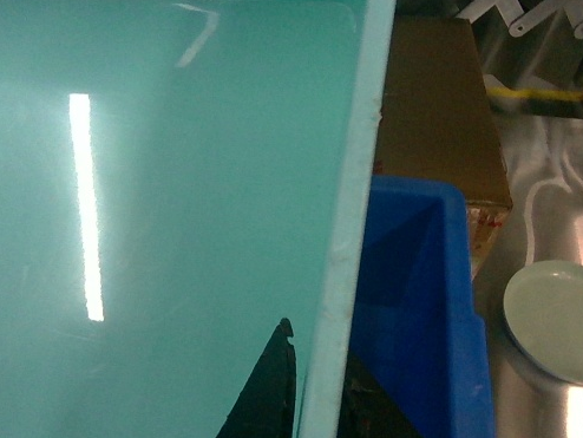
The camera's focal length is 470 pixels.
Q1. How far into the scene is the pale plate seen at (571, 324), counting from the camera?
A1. 0.697m from the camera.

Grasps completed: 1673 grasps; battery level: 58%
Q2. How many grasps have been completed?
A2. 1673 grasps have been completed.

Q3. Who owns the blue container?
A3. Can't tell from the photo

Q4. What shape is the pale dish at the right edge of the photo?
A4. Round

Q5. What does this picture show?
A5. It is a close view of a large teal panel or tray with a pale rim and black gripper fingers near it, with a blue bin, a brown box and a pale dish on a shiny metal surface to the right.

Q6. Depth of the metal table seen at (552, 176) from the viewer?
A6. About 0.899m.

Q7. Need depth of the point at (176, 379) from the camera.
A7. Somewhere near 0.157m.

